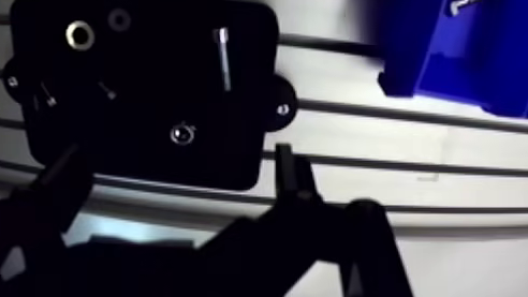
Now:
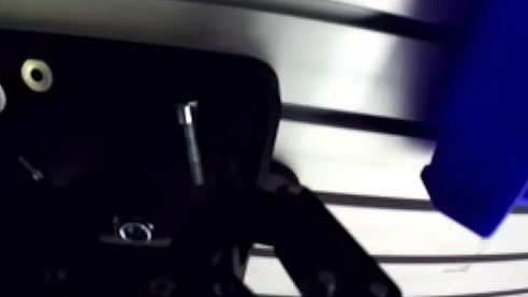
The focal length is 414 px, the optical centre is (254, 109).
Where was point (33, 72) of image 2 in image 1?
[117, 18]
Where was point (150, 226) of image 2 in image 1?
[193, 128]
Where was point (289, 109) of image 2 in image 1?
[285, 38]
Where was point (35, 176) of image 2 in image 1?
[111, 95]
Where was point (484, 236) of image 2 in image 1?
[410, 97]
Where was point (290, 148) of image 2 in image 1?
[287, 67]
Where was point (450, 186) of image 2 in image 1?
[393, 78]
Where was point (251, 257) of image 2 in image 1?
[263, 160]
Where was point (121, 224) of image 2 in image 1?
[171, 128]
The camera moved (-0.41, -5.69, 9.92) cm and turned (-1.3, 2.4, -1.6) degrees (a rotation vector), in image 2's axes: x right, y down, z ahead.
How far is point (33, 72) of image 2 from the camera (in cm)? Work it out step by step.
Match in image 1: (117, 18)
Lens distortion: too large to triangulate
Depth ≈ 17.1 cm
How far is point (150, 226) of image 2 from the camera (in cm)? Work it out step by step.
Match in image 1: (193, 128)
Lens distortion: too large to triangulate
Depth ≈ 20.9 cm
